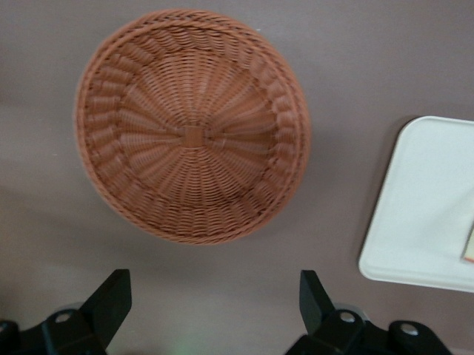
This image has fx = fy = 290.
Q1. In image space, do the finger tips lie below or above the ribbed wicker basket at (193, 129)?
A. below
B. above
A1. A

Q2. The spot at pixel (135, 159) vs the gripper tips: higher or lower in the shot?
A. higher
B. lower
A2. A

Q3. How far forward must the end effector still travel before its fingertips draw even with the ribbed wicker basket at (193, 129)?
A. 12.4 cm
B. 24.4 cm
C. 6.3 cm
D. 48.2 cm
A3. B

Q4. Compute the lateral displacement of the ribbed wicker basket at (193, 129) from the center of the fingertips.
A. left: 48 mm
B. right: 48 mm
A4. A

